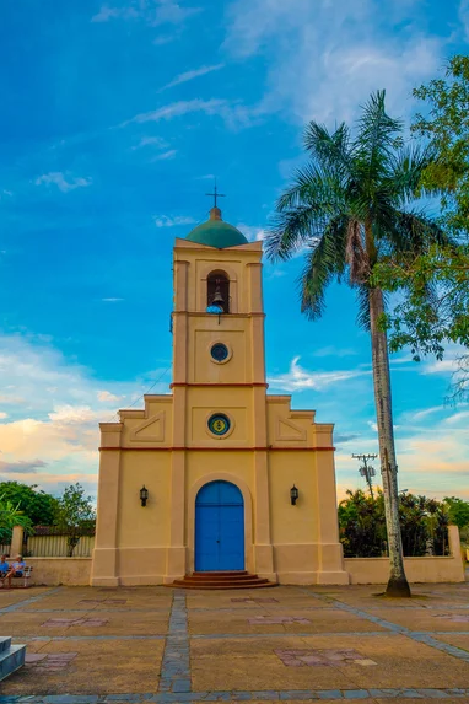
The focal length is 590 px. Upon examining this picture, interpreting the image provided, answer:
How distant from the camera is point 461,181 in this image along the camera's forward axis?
8158mm

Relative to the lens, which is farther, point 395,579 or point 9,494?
point 9,494

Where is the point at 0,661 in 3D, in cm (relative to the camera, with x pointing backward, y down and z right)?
(-644, 342, -258)

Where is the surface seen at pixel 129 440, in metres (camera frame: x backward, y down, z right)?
(-19.53, 2.95, -3.50)

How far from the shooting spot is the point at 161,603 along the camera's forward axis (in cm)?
1391

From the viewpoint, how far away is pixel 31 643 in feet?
29.0

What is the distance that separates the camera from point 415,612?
12.3 metres

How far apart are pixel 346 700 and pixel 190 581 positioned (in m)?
12.5

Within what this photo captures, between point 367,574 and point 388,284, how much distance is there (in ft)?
43.3

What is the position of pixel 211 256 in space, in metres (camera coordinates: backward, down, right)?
(-21.84, -3.57, -0.85)

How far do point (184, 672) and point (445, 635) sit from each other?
15.6ft

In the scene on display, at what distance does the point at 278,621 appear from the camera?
36.4 feet

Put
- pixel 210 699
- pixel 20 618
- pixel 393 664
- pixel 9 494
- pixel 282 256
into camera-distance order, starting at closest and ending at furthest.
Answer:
pixel 210 699 → pixel 393 664 → pixel 20 618 → pixel 282 256 → pixel 9 494

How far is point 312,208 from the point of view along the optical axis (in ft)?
57.7

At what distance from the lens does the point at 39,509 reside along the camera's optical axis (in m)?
45.9

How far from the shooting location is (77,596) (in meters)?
15.6

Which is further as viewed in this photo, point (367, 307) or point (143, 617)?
point (367, 307)

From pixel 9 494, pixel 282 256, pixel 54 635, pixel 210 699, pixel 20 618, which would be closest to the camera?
pixel 210 699

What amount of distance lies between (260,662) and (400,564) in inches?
347

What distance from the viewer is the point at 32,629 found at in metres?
10.1

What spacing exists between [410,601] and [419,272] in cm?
956

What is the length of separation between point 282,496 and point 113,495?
18.2 ft

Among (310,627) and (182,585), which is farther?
(182,585)
